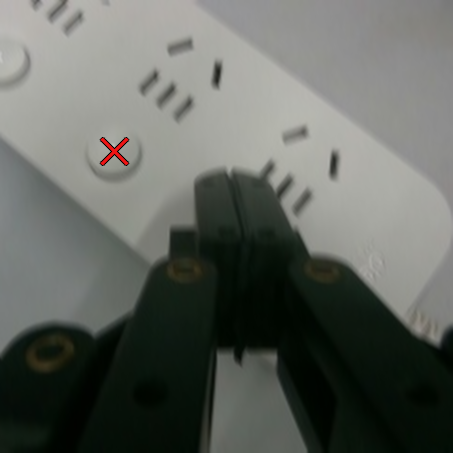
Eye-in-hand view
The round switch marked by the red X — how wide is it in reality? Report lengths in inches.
Approximately 0.6 inches.
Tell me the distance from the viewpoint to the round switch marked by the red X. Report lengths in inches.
Approximately 4.4 inches.
